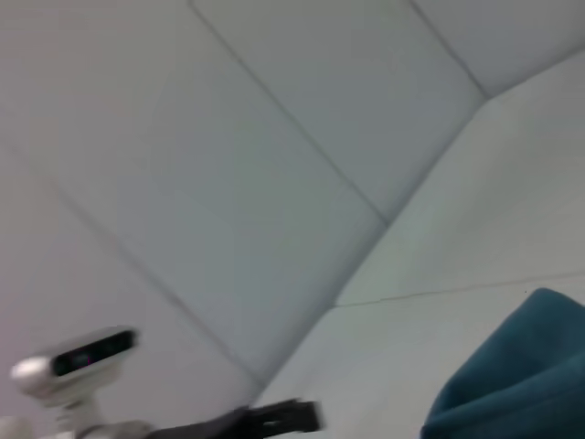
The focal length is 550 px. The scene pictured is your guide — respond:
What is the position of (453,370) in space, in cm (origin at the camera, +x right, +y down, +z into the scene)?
(16.0, 15.3, 57.3)

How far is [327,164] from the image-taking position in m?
1.063

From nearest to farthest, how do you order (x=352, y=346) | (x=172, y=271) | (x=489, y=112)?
(x=352, y=346), (x=172, y=271), (x=489, y=112)

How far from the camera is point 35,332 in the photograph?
82.9 cm

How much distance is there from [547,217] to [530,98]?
17.54 inches

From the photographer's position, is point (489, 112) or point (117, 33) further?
point (489, 112)

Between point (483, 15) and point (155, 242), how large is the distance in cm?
76.3

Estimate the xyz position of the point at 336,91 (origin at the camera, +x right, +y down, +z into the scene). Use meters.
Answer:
(0.077, -0.256, 1.088)

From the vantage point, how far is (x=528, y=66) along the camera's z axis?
111.4cm

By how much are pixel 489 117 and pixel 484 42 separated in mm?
156

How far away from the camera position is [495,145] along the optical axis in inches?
38.32

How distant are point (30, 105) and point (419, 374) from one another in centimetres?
69.2

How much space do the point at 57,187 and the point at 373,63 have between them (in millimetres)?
648

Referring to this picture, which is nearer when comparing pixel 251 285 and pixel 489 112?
pixel 251 285

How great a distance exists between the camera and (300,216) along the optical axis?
1.028m

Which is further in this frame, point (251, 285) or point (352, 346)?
point (251, 285)

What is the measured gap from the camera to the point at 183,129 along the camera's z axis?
3.128 ft

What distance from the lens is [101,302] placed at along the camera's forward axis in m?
0.872

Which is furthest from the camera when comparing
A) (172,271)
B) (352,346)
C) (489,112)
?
(489,112)

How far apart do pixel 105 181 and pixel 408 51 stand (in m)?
0.672

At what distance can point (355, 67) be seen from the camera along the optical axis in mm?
1112

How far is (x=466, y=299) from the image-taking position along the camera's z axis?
0.660 metres

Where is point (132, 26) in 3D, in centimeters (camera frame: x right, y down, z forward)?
(-27.7, -32.9, 94.0)
